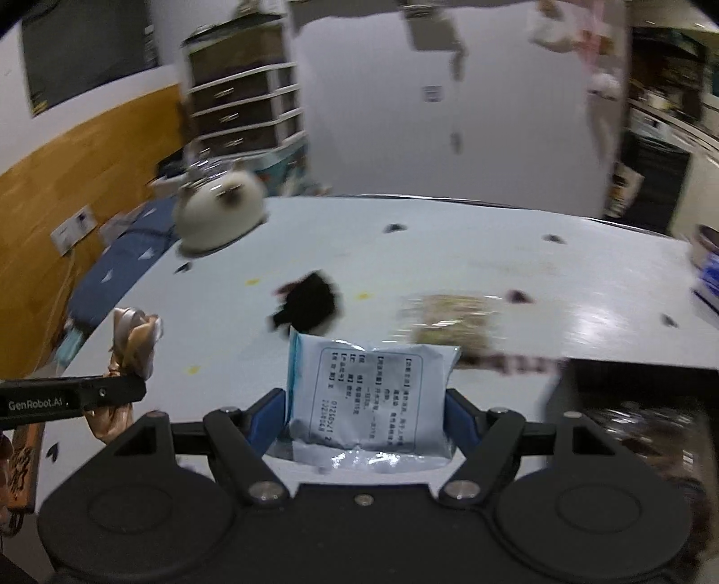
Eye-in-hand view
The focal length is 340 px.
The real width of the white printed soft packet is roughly 6.0 centimeters.
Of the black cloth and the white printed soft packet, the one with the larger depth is the black cloth.
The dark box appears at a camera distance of 22.4 centimeters.
